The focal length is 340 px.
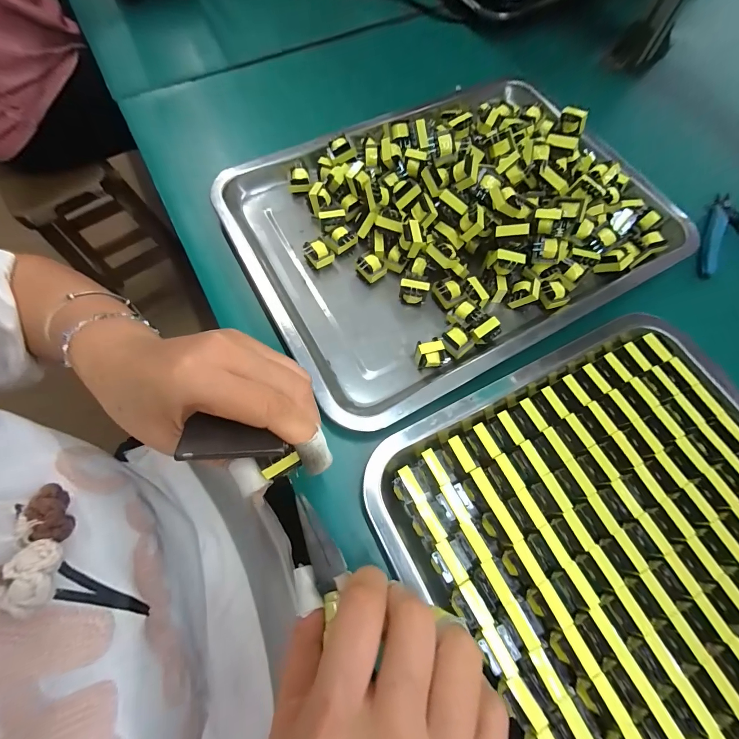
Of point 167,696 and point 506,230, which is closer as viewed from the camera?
point 167,696

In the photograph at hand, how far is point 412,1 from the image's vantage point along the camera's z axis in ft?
1.61

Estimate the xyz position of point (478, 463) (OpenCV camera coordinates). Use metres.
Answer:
(0.073, 0.063, 0.229)

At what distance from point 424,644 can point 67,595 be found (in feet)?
0.58

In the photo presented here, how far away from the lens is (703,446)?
0.799ft

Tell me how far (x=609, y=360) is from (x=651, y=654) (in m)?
0.18

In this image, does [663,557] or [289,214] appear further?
[289,214]

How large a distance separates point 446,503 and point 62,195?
3.139 ft

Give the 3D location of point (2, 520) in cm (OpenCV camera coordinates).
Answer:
(-17.6, 7.3, 16.4)

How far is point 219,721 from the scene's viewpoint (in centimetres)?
23.6

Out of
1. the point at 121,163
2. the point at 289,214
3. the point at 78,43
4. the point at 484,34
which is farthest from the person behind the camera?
the point at 121,163

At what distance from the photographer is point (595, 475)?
0.754 ft

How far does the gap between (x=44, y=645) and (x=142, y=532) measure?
6.6 cm

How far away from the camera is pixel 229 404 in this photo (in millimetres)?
156

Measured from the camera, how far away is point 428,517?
215 millimetres

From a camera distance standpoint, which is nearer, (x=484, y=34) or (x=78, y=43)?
(x=484, y=34)

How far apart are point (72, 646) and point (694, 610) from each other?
33.9 cm

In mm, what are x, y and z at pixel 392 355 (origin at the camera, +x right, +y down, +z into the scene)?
(19, -11, 282)

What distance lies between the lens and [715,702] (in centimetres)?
18.8

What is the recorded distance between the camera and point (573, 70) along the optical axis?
0.45 m

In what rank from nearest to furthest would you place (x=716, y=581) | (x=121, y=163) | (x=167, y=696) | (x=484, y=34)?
1. (x=167, y=696)
2. (x=716, y=581)
3. (x=484, y=34)
4. (x=121, y=163)

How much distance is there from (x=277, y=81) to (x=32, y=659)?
1.897 ft

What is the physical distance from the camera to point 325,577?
0.522ft
